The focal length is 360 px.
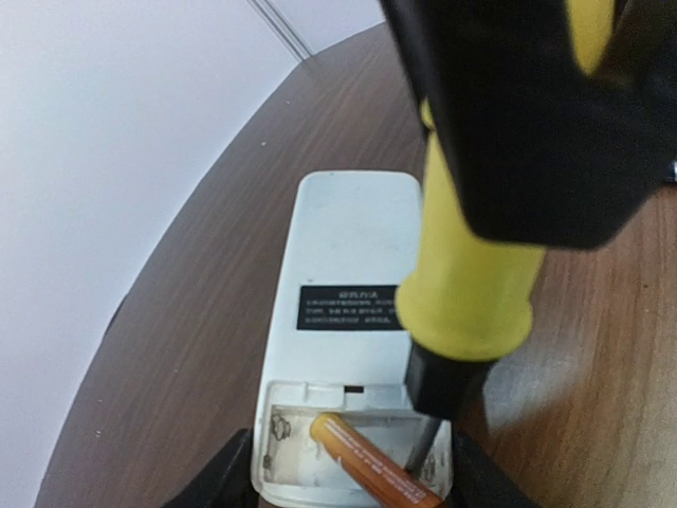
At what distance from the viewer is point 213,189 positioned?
47.5 centimetres

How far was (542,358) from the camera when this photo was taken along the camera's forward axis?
4.65 inches

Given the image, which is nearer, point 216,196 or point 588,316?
point 588,316

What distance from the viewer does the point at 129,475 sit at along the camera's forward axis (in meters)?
0.22

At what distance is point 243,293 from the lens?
26.5 cm

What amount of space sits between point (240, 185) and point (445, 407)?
0.41m

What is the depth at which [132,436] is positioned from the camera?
24.8cm

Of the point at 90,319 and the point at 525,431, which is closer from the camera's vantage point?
the point at 525,431

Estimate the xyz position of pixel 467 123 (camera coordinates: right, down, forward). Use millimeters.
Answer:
(10, -11, 26)

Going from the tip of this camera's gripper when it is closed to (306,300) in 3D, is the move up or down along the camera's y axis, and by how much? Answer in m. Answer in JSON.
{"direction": "up", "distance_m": 0.042}

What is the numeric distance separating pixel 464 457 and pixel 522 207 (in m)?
0.07

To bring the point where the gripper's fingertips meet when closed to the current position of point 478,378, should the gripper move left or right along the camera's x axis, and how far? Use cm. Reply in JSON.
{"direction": "right", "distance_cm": 1.8}

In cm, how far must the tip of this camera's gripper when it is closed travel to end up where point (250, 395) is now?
12.2

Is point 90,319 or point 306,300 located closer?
point 306,300

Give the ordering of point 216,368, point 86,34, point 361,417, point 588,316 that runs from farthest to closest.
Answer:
point 86,34 → point 216,368 → point 588,316 → point 361,417

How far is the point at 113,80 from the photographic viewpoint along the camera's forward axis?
448 mm

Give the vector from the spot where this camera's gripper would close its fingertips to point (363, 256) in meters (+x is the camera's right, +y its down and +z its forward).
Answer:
(0.004, -0.056, 0.029)

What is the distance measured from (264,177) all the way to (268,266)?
0.15 m

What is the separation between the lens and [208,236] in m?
0.38

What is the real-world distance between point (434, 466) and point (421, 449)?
0.63 inches

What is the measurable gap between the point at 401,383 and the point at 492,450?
0.05 metres

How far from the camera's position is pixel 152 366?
0.29 m

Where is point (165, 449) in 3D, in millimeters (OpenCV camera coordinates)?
(-133, 135, 213)

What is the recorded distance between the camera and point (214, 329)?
0.857 ft

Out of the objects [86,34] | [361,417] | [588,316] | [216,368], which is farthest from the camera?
[86,34]

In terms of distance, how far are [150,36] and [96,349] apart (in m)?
0.54

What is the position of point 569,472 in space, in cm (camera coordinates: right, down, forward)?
(7.4, 6.9, 8.8)
